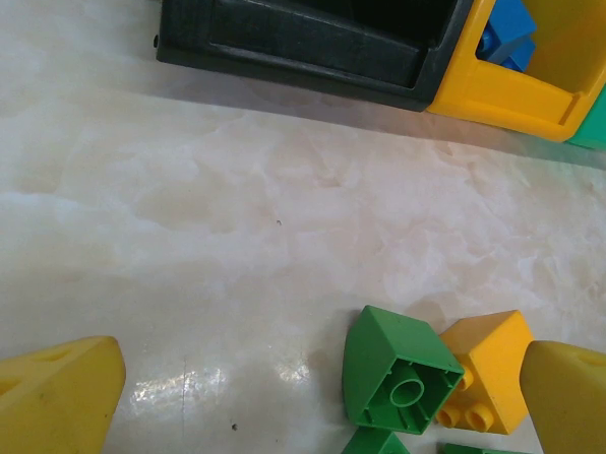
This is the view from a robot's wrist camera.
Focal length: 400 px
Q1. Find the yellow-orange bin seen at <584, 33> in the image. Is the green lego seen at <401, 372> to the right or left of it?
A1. Left

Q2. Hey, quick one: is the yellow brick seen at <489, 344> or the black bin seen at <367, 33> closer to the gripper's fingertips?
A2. The yellow brick

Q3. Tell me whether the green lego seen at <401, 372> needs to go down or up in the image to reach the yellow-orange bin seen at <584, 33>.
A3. Up

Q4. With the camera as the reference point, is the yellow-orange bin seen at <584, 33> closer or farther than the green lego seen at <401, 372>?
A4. Farther

